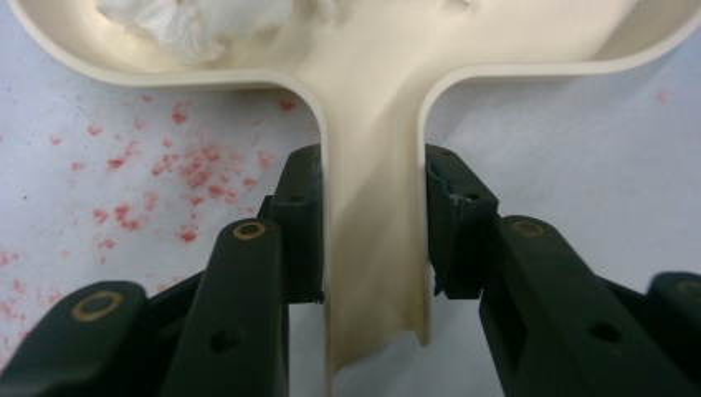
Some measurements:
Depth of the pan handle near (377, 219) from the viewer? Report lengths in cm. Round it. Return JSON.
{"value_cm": 10}
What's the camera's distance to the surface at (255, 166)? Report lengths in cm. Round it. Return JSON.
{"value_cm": 11}
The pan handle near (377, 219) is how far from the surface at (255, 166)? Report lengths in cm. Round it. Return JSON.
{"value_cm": 4}
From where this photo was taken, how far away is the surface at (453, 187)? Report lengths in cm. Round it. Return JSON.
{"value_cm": 7}
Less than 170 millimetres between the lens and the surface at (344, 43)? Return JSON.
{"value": true}
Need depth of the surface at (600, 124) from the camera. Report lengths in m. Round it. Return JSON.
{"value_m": 0.11}
